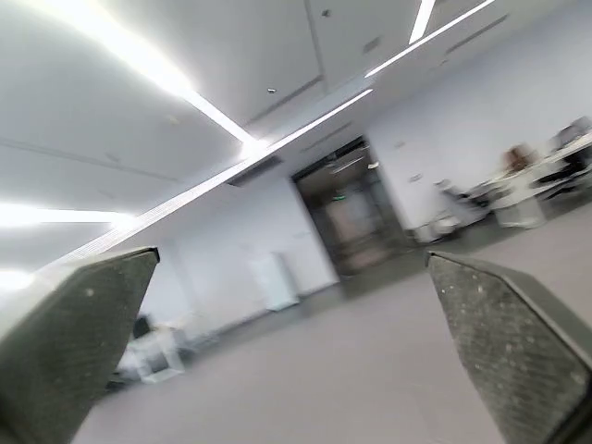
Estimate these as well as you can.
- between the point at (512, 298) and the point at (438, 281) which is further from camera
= point at (438, 281)
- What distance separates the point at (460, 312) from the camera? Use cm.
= 7.6
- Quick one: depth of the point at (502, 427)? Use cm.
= 6.1
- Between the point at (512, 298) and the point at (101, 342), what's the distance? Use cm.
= 9.1
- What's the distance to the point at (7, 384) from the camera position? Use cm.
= 4.5
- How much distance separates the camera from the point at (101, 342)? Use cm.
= 6.5
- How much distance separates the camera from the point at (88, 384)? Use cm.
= 6.1
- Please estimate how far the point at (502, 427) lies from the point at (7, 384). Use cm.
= 9.6
